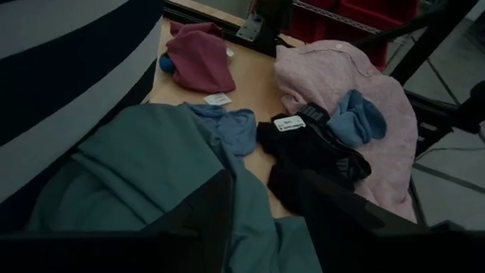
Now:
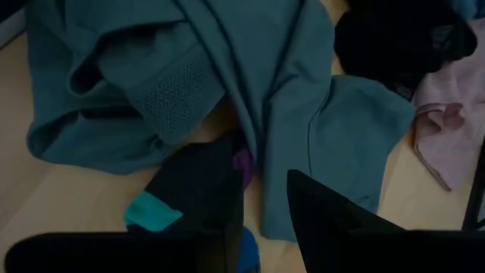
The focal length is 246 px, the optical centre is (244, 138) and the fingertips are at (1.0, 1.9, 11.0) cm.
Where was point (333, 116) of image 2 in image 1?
[289, 253]
